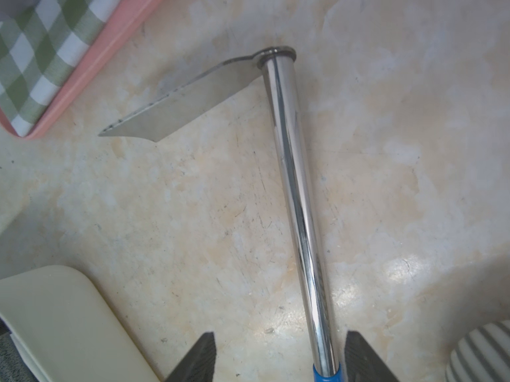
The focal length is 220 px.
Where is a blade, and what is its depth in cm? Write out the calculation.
Pixel: (157, 120)
Endpoints: (128, 136), (256, 64)
Span in the image = √((256 − 128)² + (136 − 64)²) = 147 px
Real span ≈ 11.6 cm
Depth = focal length × real span ÷ span in the image = 220 × 11.6 ÷ 147 = 17.4 cm
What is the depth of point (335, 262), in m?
0.191
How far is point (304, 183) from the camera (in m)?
0.160
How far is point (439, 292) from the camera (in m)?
0.176
